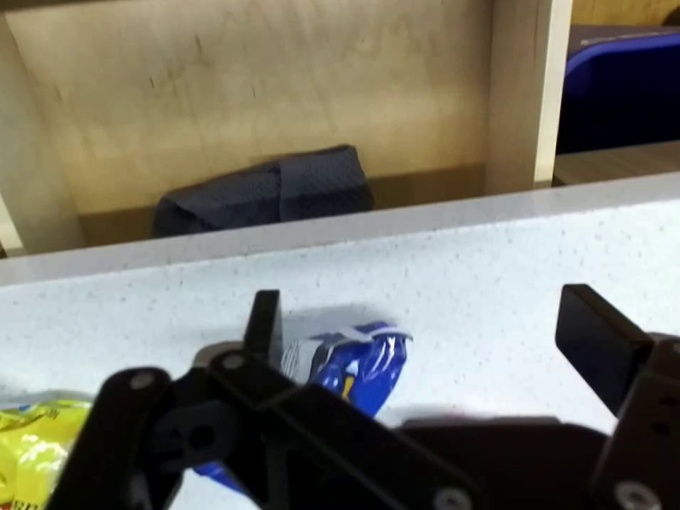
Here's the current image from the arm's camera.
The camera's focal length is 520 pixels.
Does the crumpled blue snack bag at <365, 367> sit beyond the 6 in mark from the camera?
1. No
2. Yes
2
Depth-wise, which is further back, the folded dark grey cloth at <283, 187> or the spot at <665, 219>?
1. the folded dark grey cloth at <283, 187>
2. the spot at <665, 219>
1
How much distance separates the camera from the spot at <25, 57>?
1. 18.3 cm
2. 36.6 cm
2
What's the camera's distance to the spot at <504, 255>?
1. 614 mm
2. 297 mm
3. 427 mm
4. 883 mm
2
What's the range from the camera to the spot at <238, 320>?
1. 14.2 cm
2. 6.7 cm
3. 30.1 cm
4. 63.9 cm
3
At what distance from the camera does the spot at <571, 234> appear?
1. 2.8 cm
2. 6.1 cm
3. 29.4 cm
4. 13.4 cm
3
